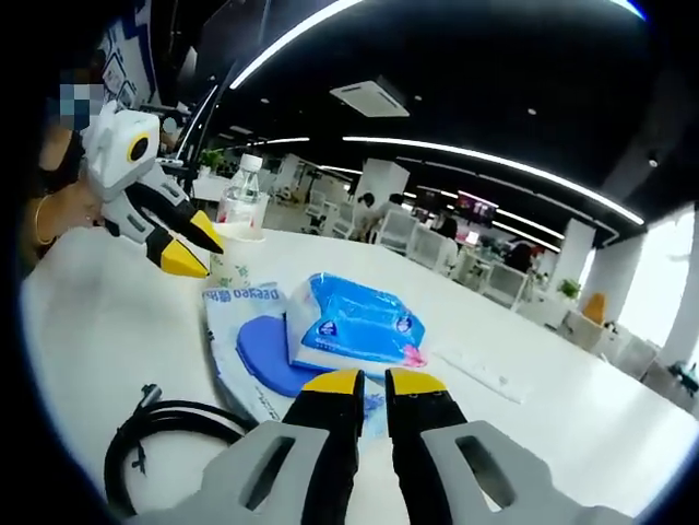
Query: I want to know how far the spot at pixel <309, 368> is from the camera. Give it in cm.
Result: Roughly 16.8 centimeters from the viewpoint.
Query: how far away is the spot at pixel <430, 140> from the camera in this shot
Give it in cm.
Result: About 401.9 centimeters from the camera.
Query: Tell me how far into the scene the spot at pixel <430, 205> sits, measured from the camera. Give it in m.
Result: Roughly 3.728 meters.
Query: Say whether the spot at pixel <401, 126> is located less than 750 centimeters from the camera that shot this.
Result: yes
